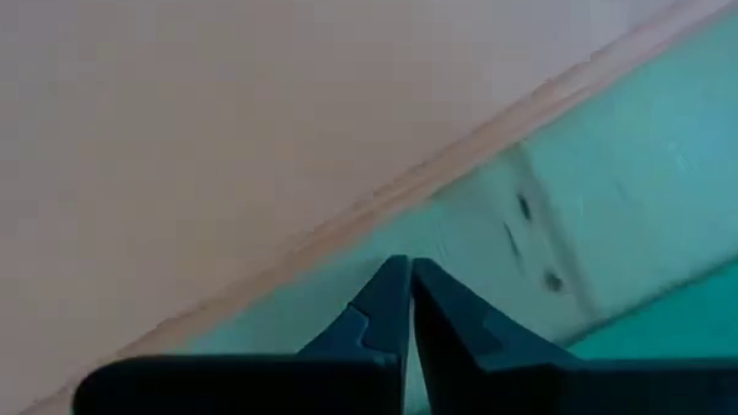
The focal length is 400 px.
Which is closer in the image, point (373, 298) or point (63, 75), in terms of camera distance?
point (373, 298)

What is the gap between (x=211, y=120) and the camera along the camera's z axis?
0.394 feet

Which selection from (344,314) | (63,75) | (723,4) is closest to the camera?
(344,314)

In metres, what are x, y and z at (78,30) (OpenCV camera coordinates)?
(-0.091, -0.056, 0.125)

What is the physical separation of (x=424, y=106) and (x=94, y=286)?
11.8 cm

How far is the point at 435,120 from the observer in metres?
0.111

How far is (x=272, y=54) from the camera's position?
11.6 centimetres

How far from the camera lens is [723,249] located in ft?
0.335

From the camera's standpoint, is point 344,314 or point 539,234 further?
point 539,234

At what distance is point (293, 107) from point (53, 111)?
3.15 inches

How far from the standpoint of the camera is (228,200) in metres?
0.121

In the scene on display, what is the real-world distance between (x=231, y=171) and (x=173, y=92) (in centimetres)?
3.0

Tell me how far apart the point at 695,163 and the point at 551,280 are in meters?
0.048

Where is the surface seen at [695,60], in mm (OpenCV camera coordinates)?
(85, -38, 101)

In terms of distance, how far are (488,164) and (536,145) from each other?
0.045ft

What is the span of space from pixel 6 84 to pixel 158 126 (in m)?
0.055

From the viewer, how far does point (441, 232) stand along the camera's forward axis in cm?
11.2

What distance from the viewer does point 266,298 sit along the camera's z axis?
120mm

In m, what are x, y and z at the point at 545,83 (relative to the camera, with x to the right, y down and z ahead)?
(0.048, -0.034, 0.106)

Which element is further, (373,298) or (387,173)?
(387,173)

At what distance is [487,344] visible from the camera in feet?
0.197

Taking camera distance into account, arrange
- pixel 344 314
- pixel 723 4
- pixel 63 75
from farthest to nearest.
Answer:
pixel 63 75, pixel 723 4, pixel 344 314

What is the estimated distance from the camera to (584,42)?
10.4cm
